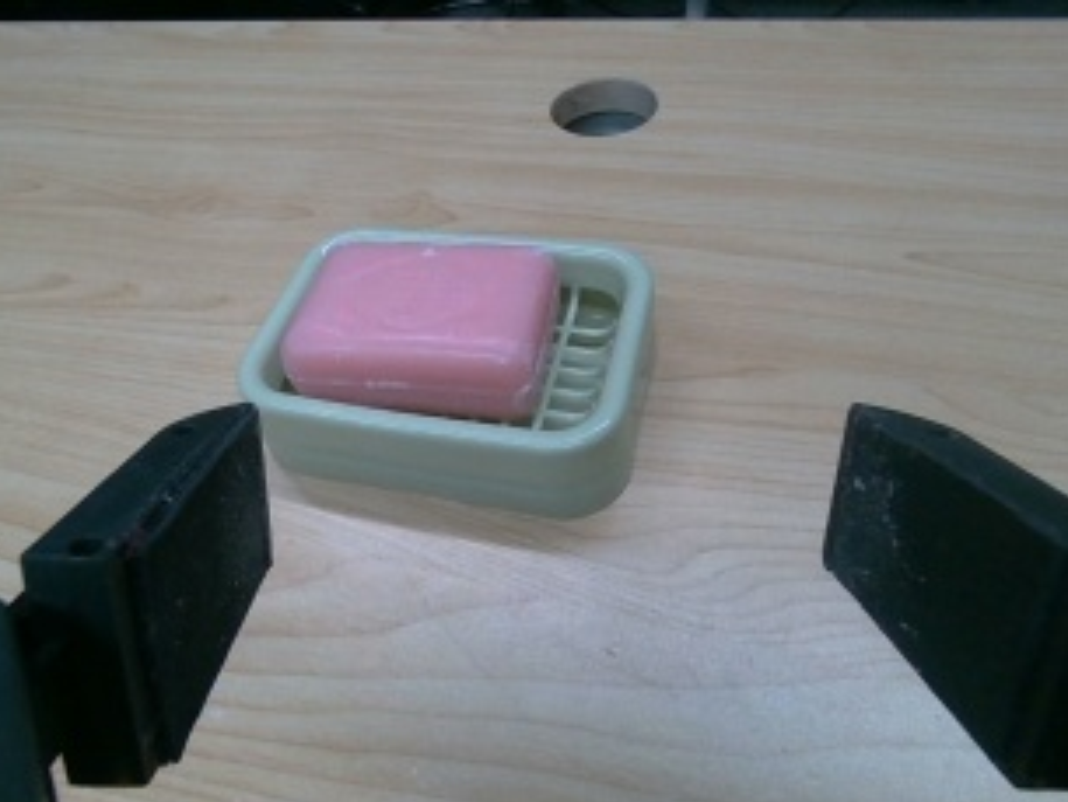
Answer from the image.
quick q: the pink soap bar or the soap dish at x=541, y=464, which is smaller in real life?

pink soap bar

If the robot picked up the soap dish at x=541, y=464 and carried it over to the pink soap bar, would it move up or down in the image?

up

